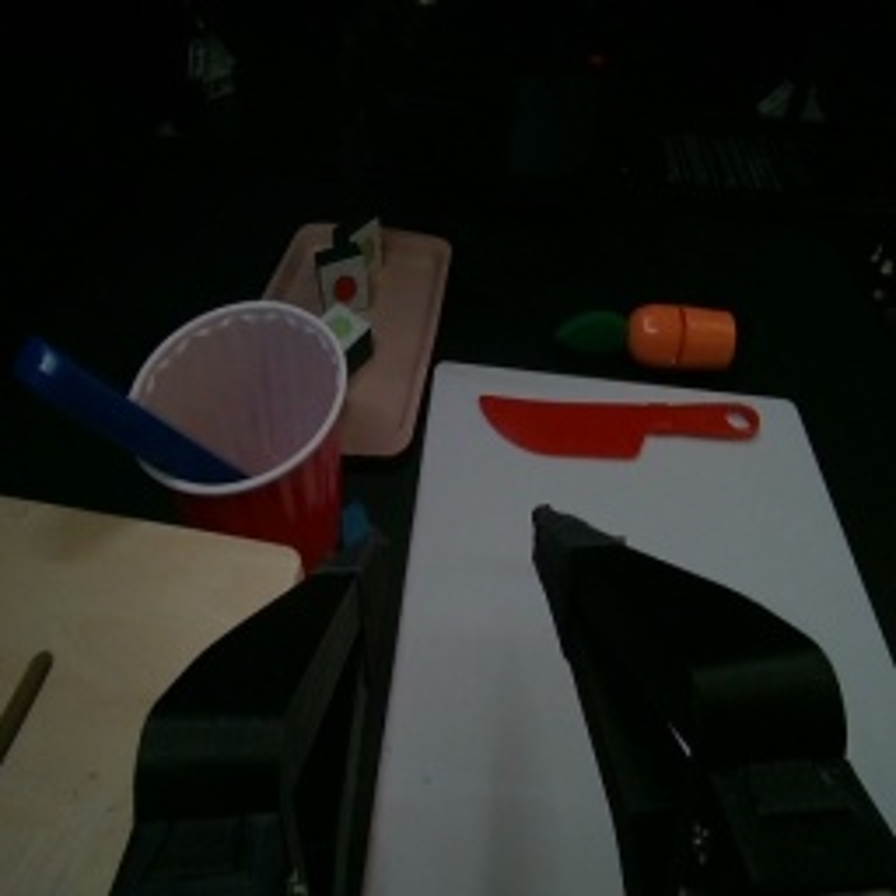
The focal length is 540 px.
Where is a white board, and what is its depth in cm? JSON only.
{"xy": [719, 561], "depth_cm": 30.5}
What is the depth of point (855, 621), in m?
0.286
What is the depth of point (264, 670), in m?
0.080
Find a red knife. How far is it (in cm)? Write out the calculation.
Pixel: (614, 425)
Edge pixels: (490, 426), (753, 434)
Span in the image = sqrt((753 - 490)^2 + (434 - 426)^2) = 263 px
Real span: about 17.4 cm
Distance from the camera = focal length * real span / span in the image = 540 * 17.4 / 263 = 35.7 cm
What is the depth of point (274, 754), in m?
0.069
